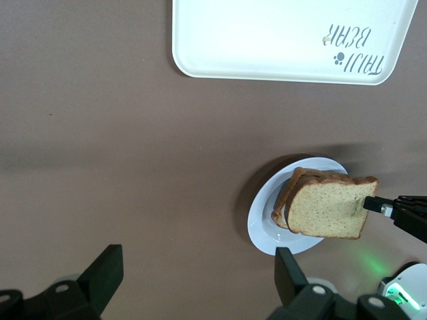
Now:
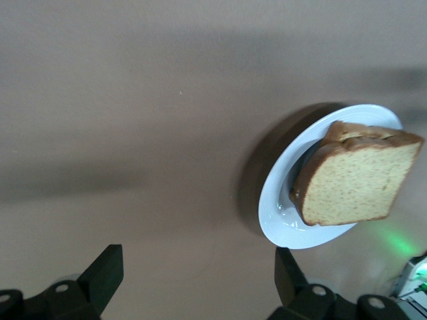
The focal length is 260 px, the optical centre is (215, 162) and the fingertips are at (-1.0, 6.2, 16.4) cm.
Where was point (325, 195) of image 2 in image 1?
[304, 212]
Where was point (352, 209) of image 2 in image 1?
[327, 226]
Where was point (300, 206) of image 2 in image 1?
[286, 217]
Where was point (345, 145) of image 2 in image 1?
[318, 179]
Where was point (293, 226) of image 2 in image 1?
[276, 238]
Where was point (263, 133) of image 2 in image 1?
[252, 172]
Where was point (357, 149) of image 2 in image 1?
[326, 183]
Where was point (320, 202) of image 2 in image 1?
[301, 216]
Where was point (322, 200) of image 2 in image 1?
[302, 215]
